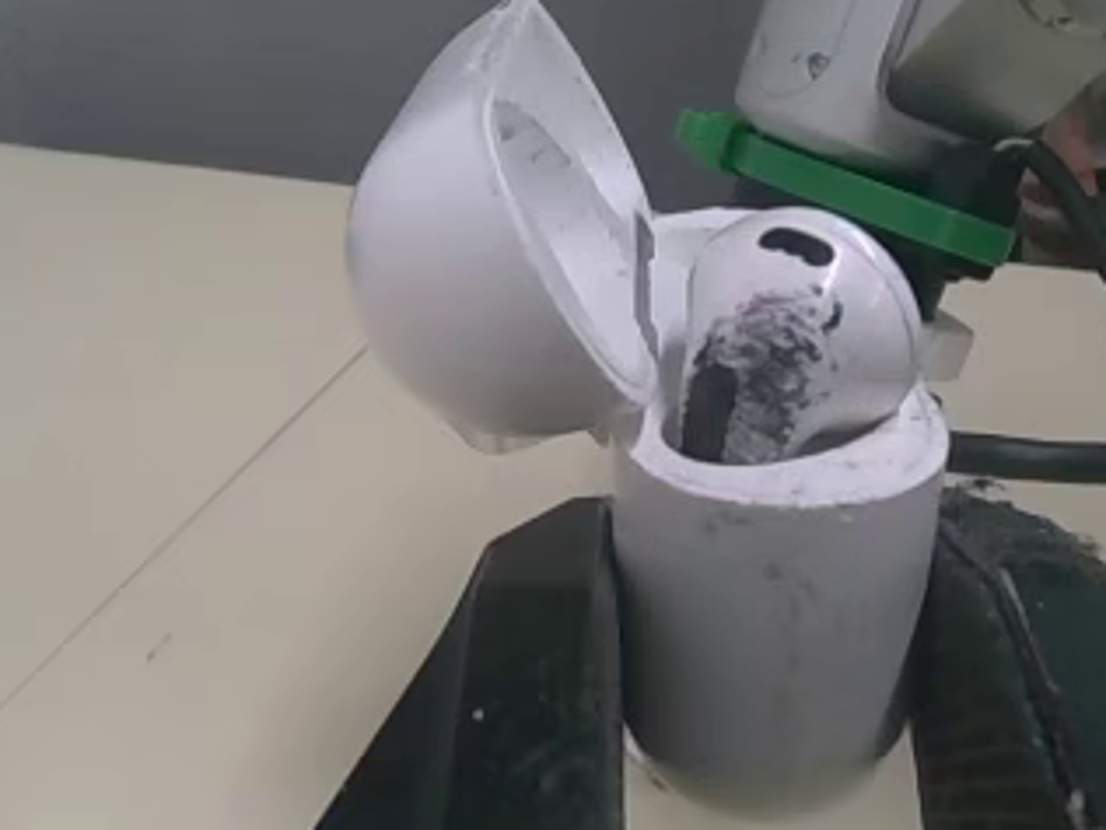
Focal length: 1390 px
Estimate the distance that separates the lid seen at (498, 225) and the earbud seen at (803, 348). Report lengths in centimetres.

2

